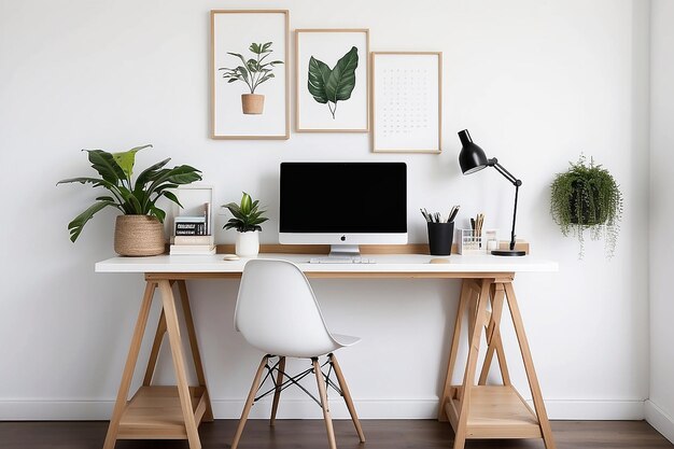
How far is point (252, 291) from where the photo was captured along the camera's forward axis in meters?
2.06

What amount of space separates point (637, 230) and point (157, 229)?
2339 millimetres

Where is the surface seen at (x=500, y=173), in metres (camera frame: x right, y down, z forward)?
(0.81, -0.25, 2.65)

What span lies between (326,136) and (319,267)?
767 mm

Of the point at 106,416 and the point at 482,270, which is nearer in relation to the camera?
the point at 482,270

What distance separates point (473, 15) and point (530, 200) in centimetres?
96

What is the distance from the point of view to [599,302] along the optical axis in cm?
266

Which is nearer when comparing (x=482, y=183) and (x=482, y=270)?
(x=482, y=270)

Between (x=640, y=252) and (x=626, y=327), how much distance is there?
15.1 inches

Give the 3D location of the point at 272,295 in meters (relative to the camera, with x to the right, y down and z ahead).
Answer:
(-0.24, 0.27, 2.03)

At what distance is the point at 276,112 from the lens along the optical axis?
8.64 ft

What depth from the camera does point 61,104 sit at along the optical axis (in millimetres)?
2635

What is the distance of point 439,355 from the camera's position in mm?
2666

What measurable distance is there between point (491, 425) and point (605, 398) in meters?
0.83

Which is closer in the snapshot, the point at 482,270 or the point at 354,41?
the point at 482,270

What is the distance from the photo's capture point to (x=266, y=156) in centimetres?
265

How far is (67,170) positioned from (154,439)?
53.8 inches

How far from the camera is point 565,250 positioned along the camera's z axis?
2666 millimetres

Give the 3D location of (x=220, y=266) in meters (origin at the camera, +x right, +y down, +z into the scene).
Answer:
(-0.48, 0.17, 2.16)

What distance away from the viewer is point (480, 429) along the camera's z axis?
7.30 ft

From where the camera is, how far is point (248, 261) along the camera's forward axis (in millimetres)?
2064
